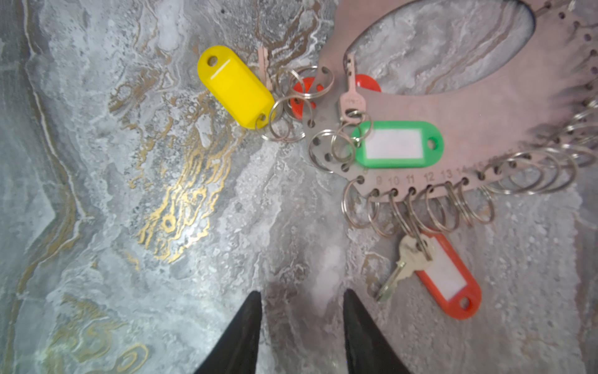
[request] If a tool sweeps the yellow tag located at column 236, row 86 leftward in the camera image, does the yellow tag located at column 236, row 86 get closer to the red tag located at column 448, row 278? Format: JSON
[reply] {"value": "no"}
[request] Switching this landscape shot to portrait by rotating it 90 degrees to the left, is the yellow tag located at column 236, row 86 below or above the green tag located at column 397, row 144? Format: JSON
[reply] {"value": "below"}
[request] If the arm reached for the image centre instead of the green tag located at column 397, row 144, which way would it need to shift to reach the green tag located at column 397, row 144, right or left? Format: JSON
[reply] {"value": "right"}
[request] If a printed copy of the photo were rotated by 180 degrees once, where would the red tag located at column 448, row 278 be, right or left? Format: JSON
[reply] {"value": "left"}
